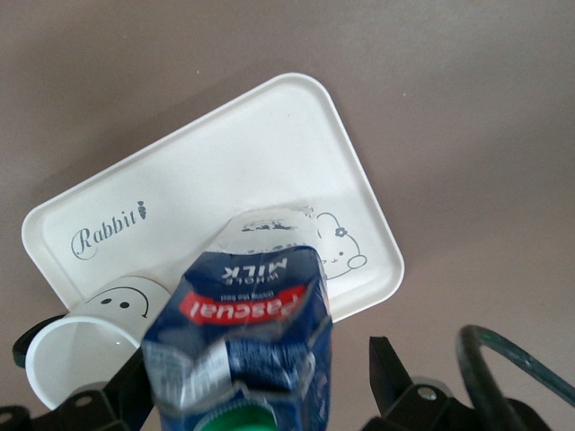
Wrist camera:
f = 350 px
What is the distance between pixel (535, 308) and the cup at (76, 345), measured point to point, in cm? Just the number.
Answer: 41.9
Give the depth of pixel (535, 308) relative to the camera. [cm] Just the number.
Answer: 33.6
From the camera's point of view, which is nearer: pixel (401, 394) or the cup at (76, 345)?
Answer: pixel (401, 394)
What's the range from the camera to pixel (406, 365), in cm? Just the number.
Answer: 35.3
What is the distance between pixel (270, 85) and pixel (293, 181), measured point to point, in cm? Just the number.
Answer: 8.2
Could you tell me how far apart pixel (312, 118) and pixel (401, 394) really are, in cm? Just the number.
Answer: 22.8
